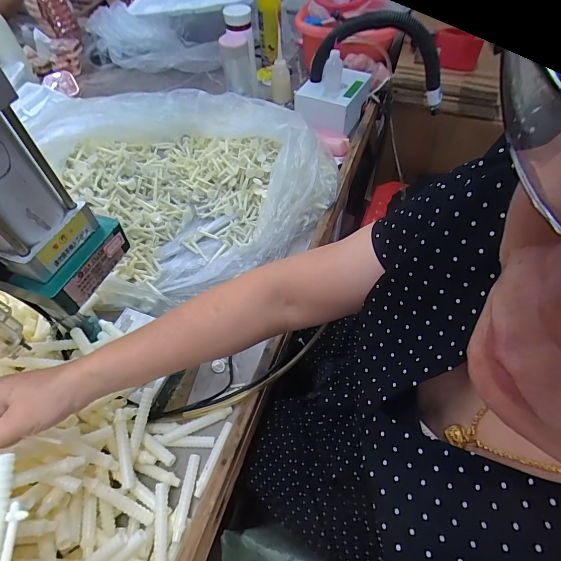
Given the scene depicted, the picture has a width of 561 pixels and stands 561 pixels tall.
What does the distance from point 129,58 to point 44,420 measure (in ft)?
3.861

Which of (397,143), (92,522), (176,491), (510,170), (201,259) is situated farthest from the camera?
(397,143)

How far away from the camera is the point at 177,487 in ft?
1.439

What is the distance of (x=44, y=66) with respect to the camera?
114.1 cm

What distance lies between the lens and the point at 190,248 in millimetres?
661

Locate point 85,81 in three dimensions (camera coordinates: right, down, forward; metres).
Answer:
(-0.617, -0.631, 1.123)

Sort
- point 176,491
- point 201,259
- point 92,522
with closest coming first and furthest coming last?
1. point 92,522
2. point 176,491
3. point 201,259

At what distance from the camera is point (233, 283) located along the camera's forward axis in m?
0.375

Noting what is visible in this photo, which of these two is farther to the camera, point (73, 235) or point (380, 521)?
point (73, 235)

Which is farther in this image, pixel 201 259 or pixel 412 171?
pixel 412 171

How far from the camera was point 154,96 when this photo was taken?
0.748 metres

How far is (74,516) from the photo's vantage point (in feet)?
1.243

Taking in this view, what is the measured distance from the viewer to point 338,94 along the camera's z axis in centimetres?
77.3

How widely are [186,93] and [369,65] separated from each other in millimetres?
434

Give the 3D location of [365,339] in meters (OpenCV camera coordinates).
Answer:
(0.075, 0.052, 0.306)

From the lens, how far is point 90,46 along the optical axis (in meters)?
1.178

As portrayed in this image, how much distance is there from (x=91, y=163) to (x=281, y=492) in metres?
0.654

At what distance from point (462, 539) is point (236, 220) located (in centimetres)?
59.0

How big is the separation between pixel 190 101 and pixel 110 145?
18.9cm

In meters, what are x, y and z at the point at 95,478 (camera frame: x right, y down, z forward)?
(-0.213, 0.229, 0.399)

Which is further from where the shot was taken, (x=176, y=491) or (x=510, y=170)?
(x=176, y=491)

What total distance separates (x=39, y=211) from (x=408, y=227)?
0.292 meters

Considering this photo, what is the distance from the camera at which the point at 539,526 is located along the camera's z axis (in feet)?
0.590
